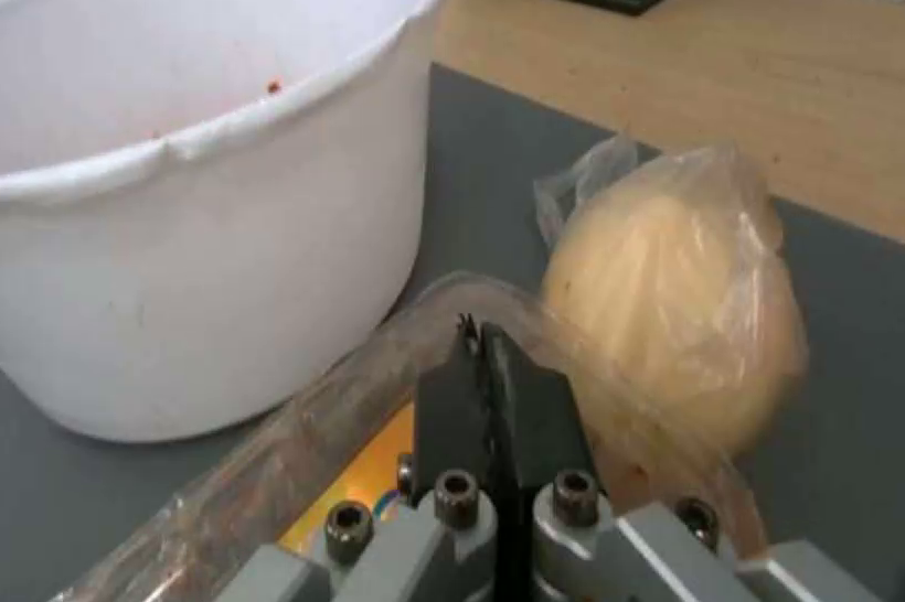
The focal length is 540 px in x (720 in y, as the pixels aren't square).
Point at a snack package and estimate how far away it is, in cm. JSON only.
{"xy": [667, 270], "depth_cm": 14.5}
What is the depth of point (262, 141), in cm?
14.8
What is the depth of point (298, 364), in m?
0.203
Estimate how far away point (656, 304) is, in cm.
14.4
